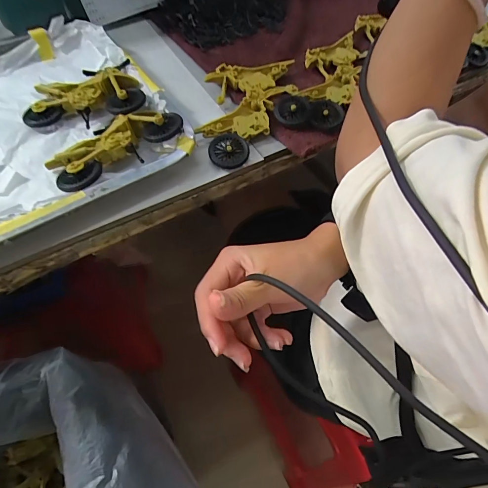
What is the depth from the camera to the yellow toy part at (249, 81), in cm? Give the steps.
Opposite edges: (216, 83), (294, 60)
Physical span parallel to the image plane ≈ 8.9 cm
Span in the image = √((294 − 216)² + (83 − 60)²) = 81 px
Focal length ≈ 330 px
Depth = focal length × physical span / span in the image = 330 × 8.9 / 81 = 36.3 cm
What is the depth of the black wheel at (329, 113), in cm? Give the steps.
Opposite edges: (310, 114), (344, 114)
Physical span parallel to the image plane ≈ 3.6 cm
Span in the image = 344 − 310 = 34 px
Depth = focal length × physical span / span in the image = 330 × 3.6 / 34 = 34.9 cm
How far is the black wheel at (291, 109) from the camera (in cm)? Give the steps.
Opposite edges: (273, 111), (310, 111)
Physical span parallel to the image plane ≈ 3.8 cm
Span in the image = 310 − 273 = 37 px
Depth = focal length × physical span / span in the image = 330 × 3.8 / 37 = 33.9 cm
